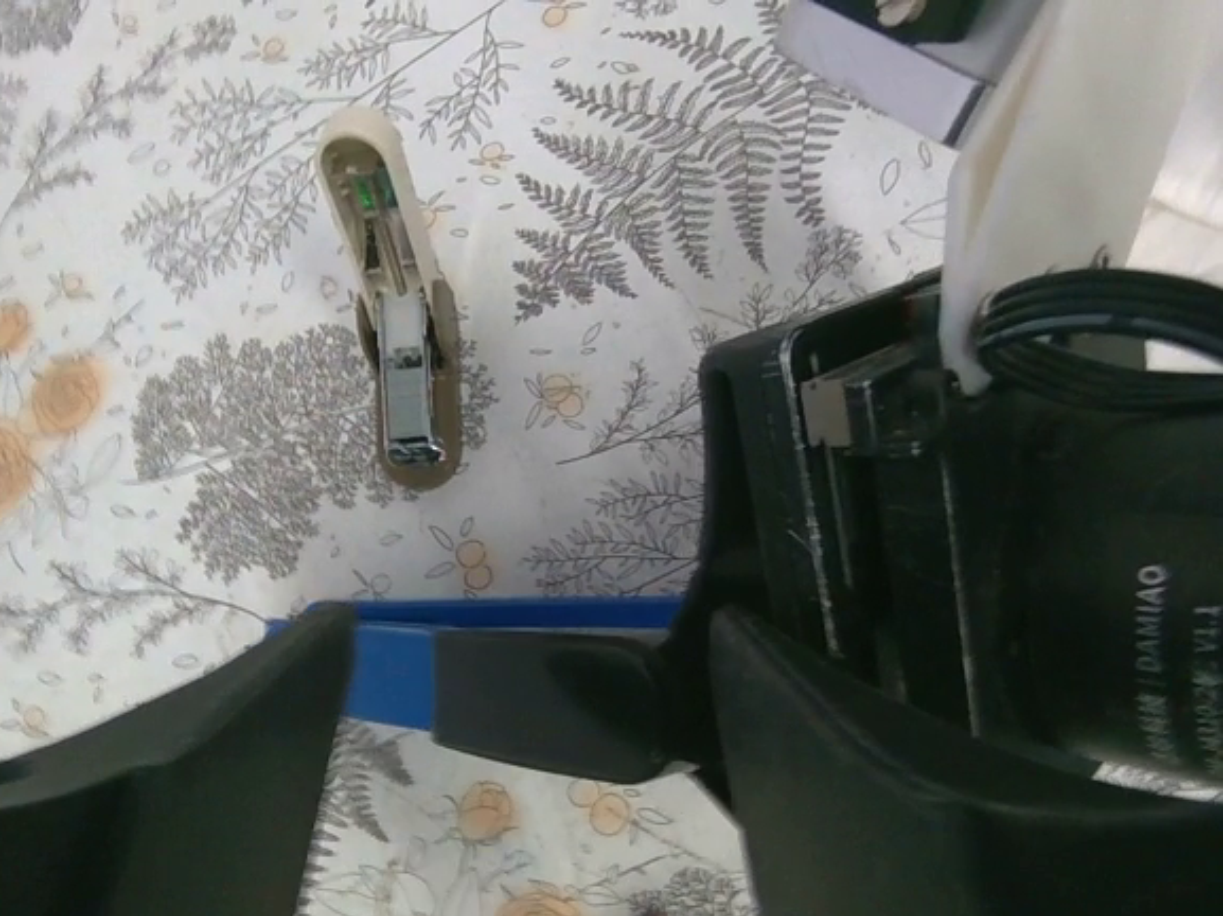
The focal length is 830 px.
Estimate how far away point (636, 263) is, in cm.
27.5
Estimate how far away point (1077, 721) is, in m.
0.11
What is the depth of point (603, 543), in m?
0.26
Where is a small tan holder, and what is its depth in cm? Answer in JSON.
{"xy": [359, 136], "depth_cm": 21.7}
